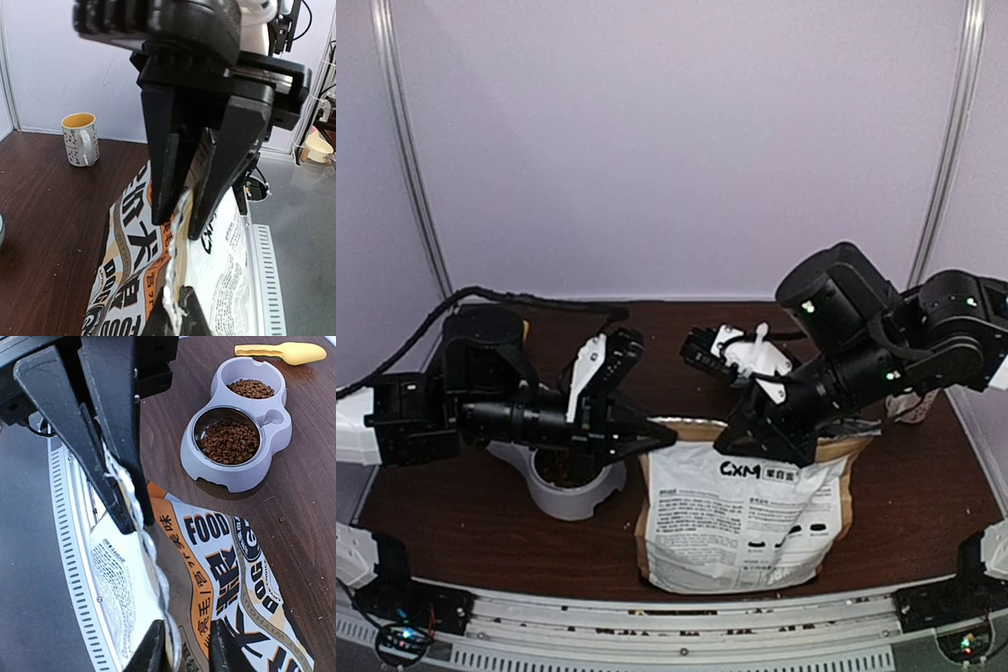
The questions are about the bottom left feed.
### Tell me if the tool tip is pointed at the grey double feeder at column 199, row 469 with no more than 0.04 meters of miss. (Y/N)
Y

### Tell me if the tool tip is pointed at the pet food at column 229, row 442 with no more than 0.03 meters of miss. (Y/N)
N

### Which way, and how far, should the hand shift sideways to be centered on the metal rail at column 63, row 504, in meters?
left by 0.228

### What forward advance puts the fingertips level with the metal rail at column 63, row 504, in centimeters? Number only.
30.3

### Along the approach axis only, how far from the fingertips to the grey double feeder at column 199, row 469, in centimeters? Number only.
29.8

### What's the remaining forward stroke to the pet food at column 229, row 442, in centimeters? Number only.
31.5

